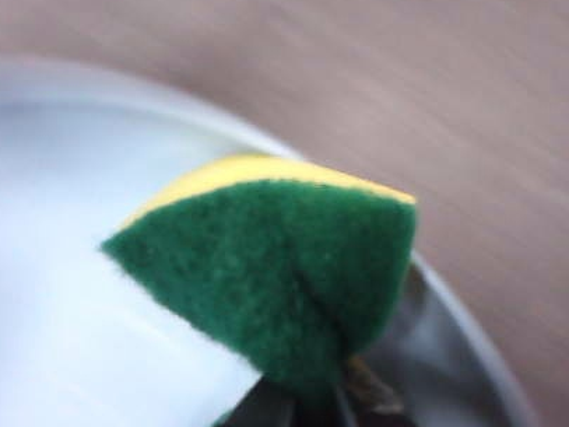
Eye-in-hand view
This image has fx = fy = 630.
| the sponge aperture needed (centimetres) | 4.4 |
